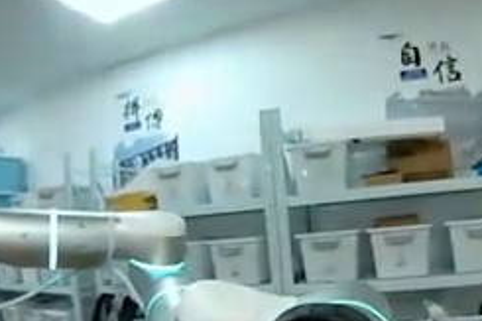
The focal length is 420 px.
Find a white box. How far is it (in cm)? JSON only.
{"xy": [329, 251], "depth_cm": 186.6}
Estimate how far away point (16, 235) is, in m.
0.561
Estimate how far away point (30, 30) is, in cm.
219.8
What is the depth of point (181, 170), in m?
2.130
